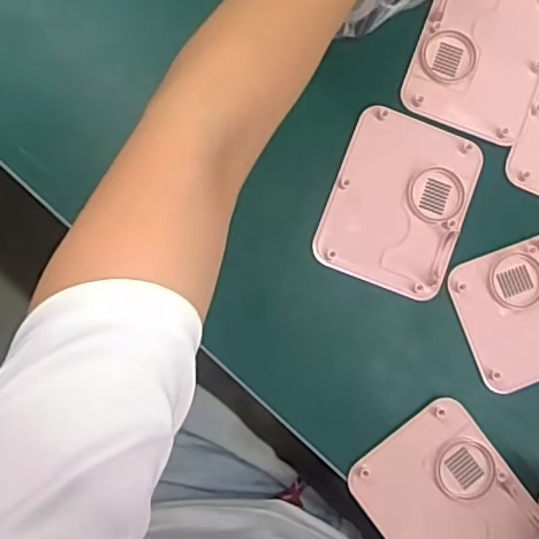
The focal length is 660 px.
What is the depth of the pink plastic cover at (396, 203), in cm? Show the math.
Endpoints: (428, 124), (367, 282)
Actual size ≈ 12.3 cm
Size in the image = √((428 − 367)² + (282 − 124)²) = 169 px
Depth = focal length × actual size / size in the image = 660 × 12.3 / 169 = 48.0 cm
